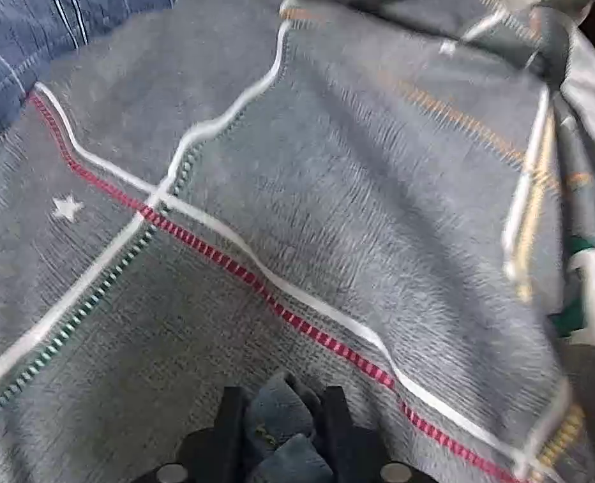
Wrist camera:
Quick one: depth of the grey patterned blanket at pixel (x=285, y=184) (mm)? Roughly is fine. 189 millimetres
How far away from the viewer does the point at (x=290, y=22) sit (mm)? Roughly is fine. 271 millimetres
